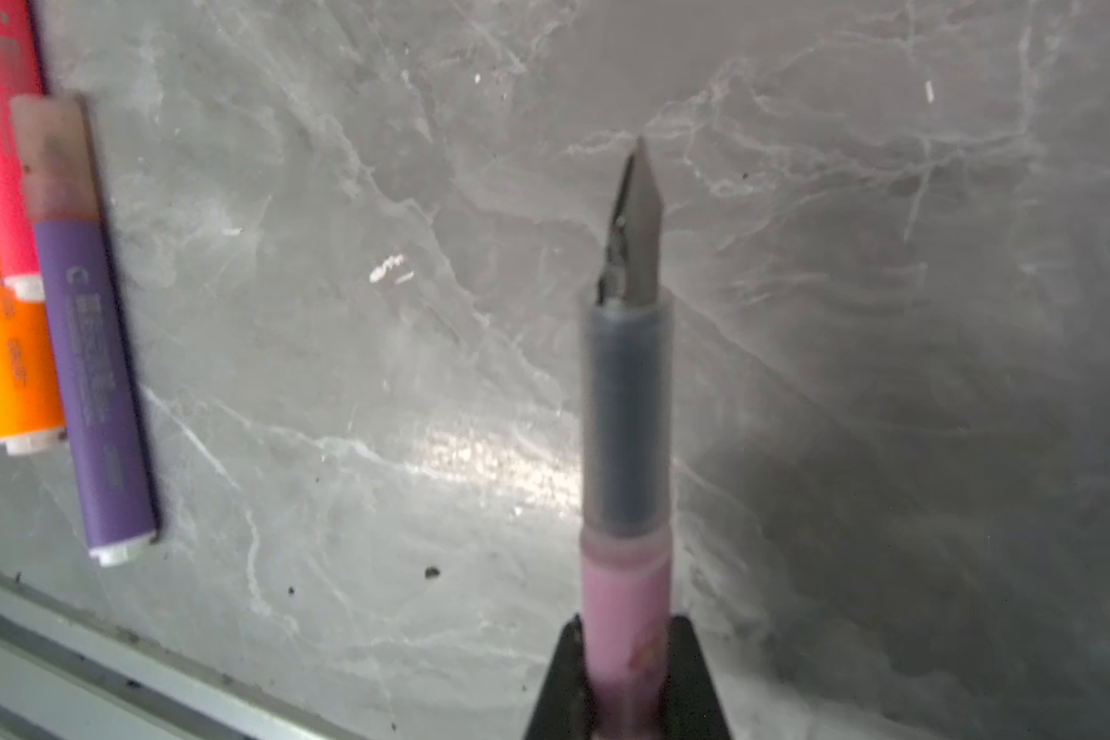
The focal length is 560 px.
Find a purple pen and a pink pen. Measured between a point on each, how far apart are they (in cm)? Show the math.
Purple pen: at (48, 121), depth: about 16.9 cm
Pink pen: at (642, 589), depth: about 6.8 cm
Gap in the image plane: about 19.7 cm
Depth gap = 16.9 - 6.8 = 10.1 cm
Straight-line distance = sqrt(gap in the image plane^2 + depth gap^2) = sqrt(19.7^2 + 10.1^2) = 22.1 cm
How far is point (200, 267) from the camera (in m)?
0.168
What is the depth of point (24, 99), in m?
0.167
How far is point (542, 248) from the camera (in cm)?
13.9
